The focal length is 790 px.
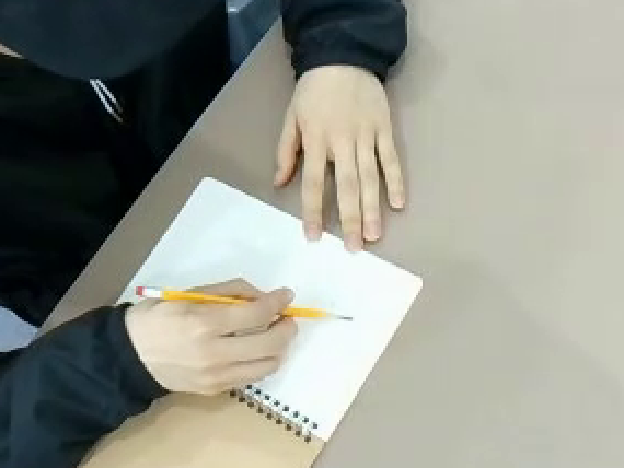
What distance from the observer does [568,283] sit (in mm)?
561

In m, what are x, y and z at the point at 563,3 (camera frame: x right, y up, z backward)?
(0.227, 0.208, -0.667)

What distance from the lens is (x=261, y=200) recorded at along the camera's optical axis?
2.110 ft

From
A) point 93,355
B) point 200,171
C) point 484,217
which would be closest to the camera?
point 93,355

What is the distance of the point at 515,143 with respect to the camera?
24.33 inches

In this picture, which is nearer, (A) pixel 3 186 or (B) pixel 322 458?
(B) pixel 322 458

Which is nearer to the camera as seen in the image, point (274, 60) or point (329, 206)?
point (329, 206)

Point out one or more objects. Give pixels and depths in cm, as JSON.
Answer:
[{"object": "pencil", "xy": [233, 302], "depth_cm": 53.1}]

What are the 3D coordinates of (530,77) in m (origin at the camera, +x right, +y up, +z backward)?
(0.184, 0.132, -0.642)

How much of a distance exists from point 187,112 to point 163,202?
11.4 centimetres

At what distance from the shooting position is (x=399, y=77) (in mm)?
667

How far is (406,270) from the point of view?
592 millimetres

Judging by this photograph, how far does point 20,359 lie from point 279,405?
19.5cm

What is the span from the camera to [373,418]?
548 millimetres

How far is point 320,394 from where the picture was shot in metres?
0.56

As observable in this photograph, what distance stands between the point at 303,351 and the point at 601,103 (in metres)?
0.32

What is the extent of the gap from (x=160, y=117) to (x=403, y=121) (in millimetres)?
218

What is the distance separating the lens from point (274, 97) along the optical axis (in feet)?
2.25
